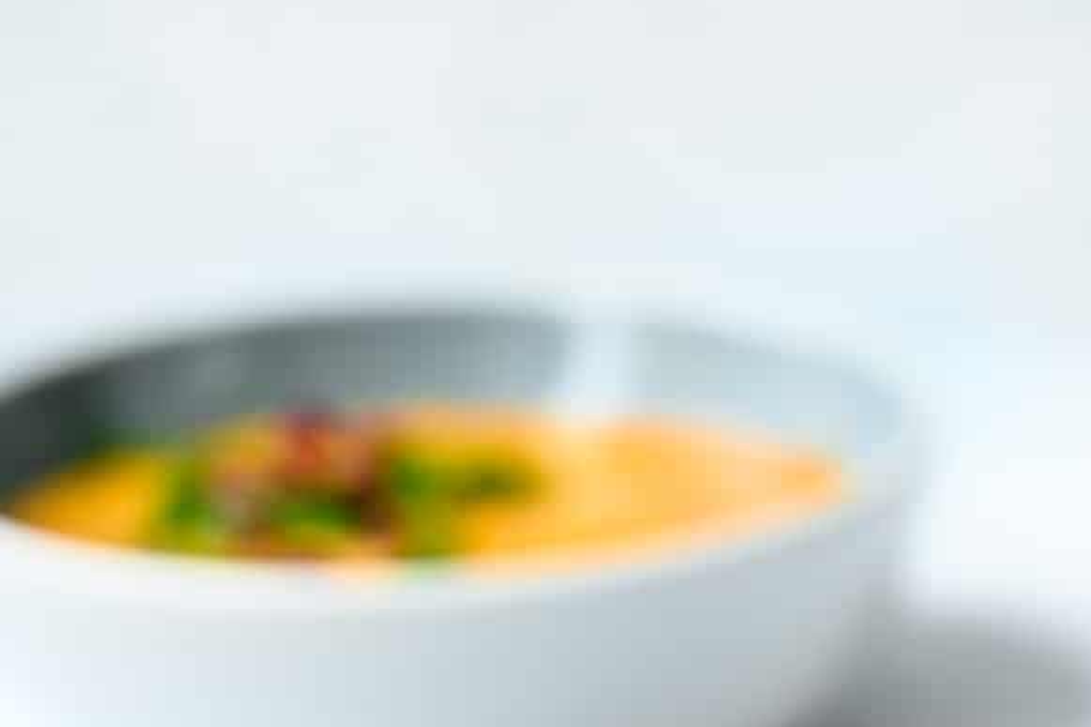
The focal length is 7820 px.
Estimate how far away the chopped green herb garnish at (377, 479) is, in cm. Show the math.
Edges: (155, 488), (549, 488)
True size ~ 6.4 cm
Size in pixels = 549 - 155 = 394 px
Depth = focal length * true size / size in pixels = 7820 * 6.4 / 394 = 127.0 cm
